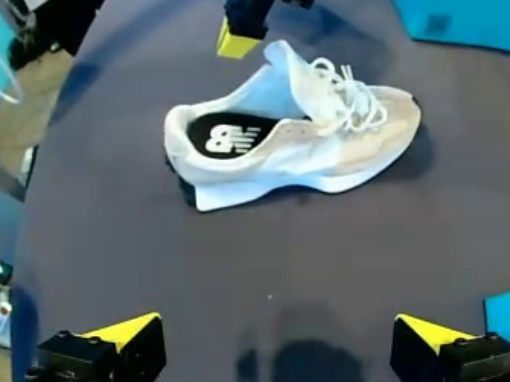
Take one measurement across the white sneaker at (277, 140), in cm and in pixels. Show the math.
Real span ≈ 21.8 cm
Endpoints: (194, 196), (361, 84)
Apparent span = √((361 - 194)² + (196 - 84)²) = 201 px
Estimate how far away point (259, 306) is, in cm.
32.6
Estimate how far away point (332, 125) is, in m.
0.287
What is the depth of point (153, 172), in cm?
39.6
